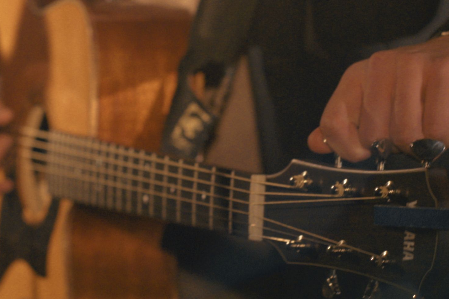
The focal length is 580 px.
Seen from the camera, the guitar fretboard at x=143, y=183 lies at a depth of 0.673 m.
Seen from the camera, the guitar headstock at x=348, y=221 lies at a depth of 0.524 m.
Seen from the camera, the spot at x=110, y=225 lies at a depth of 0.733 m.
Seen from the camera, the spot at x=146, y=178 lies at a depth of 0.670 m.
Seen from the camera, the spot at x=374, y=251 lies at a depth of 0.512 m.
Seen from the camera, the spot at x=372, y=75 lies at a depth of 0.505 m.
